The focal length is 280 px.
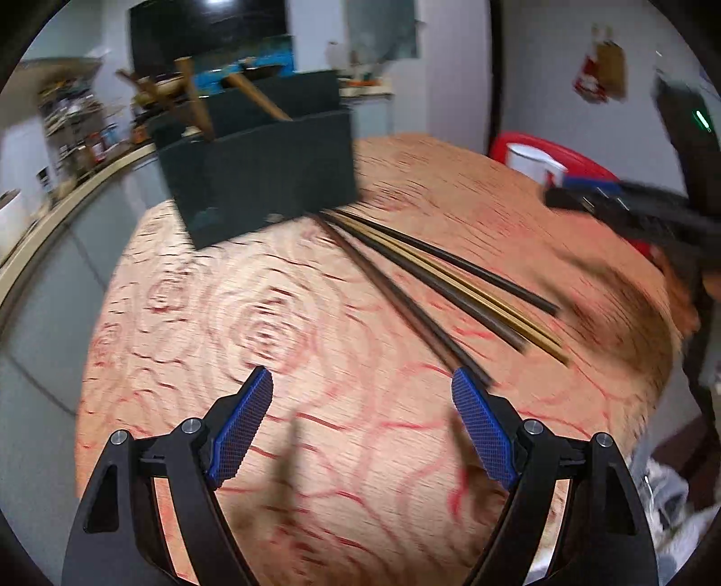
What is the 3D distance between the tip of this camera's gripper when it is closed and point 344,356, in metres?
0.042

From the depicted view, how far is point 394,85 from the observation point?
35.24 inches

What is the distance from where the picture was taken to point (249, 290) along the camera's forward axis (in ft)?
0.723

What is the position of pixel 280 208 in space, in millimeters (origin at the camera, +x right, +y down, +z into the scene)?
(-86, -99, 284)

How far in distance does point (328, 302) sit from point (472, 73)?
1097 mm

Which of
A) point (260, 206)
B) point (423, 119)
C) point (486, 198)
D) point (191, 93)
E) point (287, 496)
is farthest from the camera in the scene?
point (423, 119)

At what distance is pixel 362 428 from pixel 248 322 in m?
0.115

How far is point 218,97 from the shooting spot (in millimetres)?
205

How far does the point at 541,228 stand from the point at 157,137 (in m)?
0.421

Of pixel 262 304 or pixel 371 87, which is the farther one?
pixel 371 87

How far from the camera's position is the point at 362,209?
30.3 cm

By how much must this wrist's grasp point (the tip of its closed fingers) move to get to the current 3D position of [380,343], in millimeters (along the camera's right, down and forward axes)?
(13, -7, 46)

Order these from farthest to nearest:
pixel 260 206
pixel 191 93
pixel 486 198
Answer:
pixel 486 198
pixel 260 206
pixel 191 93

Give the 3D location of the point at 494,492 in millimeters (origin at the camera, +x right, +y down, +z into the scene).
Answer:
(68, 97, 103)

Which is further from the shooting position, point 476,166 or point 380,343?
point 476,166

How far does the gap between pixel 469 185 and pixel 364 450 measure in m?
0.355

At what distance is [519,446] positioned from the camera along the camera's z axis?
0.211 feet

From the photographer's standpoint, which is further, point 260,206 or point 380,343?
point 260,206

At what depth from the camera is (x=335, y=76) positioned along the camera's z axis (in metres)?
0.234

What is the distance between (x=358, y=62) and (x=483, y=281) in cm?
151.3

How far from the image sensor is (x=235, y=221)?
0.273 m

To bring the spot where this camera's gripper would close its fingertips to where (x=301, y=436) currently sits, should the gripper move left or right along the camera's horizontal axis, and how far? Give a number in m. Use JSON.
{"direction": "left", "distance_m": 0.031}

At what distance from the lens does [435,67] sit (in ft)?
2.260

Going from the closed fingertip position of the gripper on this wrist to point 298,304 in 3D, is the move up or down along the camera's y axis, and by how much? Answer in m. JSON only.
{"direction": "up", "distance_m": 0.031}

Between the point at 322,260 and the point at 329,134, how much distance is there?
0.133 m

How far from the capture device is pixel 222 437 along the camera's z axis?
6.9 centimetres

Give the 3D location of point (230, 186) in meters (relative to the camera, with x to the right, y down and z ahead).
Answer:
(-0.132, -0.115, 0.246)
